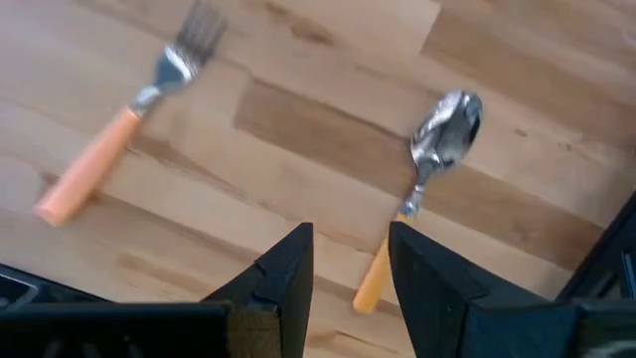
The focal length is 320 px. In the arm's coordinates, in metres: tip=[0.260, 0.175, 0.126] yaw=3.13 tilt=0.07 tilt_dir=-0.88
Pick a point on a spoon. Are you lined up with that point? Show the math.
Spoon: pixel (442, 138)
Where the gripper would land: (347, 148)
Error right in the image ≈ 0.071 m
Error up in the image ≈ 0.008 m
Image right, in the arm's axes = (cos(yaw), sin(yaw)) = (cos(3.13), sin(3.13)) = (-1.000, 0.012)
Image up, in the arm's axes = (-sin(yaw), cos(yaw)) = (-0.012, -1.000)
Move = error right × image right + error up × image up = 0.071 × (-1.000, 0.012) + 0.008 × (-0.012, -1.000) = (-0.071, -0.007) m
Target = tip + move = (0.260, 0.175) + (-0.071, -0.007) = (0.189, 0.168) m
Length of the move = √((-0.071)² + (-0.007)²) = 0.071 m
Lined up (within 0.02 m)? 0.071 ≥ 0.02, so no
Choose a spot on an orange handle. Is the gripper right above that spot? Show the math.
Orange handle: pixel (61, 203)
Where the gripper would land: (347, 148)
Error right in the image ≈ -0.215 m
Error up in the image ≈ -0.038 m
Image right, in the arm's axes = (cos(yaw), sin(yaw)) = (cos(3.13), sin(3.13)) = (-1.000, 0.012)
Image up, in the arm's axes = (-sin(yaw), cos(yaw)) = (-0.012, -1.000)
Move = error right × image right + error up × image up = -0.215 × (-1.000, 0.012) + (-0.038) × (-0.012, -1.000) = (0.215, 0.035) m
Target = tip + move = (0.260, 0.175) + (0.215, 0.035) = (0.475, 0.210) m
Length of the move = √(0.215² + 0.035²) = 0.218 m
Lined up (within 0.02 m)? 0.218 ≥ 0.02, so no
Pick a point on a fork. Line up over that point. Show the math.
Fork: pixel (186, 55)
Where the gripper would land: (347, 148)
Error right in the image ≈ -0.113 m
Error up in the image ≈ 0.067 m
Image right, in the arm's axes = (cos(yaw), sin(yaw)) = (cos(3.13), sin(3.13)) = (-1.000, 0.012)
Image up, in the arm's axes = (-sin(yaw), cos(yaw)) = (-0.012, -1.000)
Move = error right × image right + error up × image up = -0.113 × (-1.000, 0.012) + 0.067 × (-0.012, -1.000) = (0.112, -0.068) m
Target = tip + move = (0.260, 0.175) + (0.112, -0.068) = (0.372, 0.107) m
Length of the move = √(0.112² + (-0.068)²) = 0.131 m
Lined up to begin with (within 0.02 m)? 0.131 ≥ 0.02, so no
